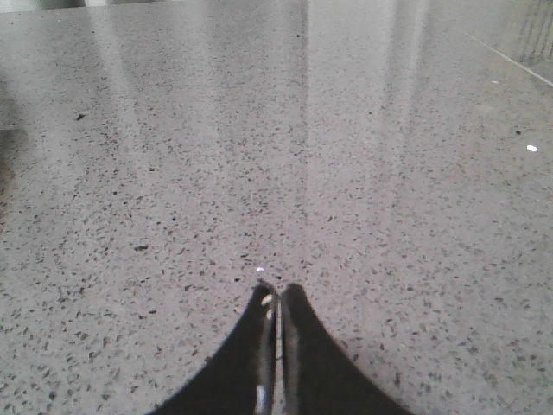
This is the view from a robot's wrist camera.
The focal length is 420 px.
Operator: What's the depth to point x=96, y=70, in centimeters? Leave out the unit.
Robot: 37.6
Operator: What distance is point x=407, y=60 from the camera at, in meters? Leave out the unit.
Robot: 0.378
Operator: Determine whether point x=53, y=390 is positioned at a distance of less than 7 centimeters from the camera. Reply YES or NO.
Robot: NO
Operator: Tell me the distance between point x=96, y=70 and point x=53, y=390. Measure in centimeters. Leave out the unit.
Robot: 30.7
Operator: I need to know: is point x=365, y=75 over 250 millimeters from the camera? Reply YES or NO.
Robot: YES
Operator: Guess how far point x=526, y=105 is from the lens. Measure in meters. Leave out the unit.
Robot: 0.301
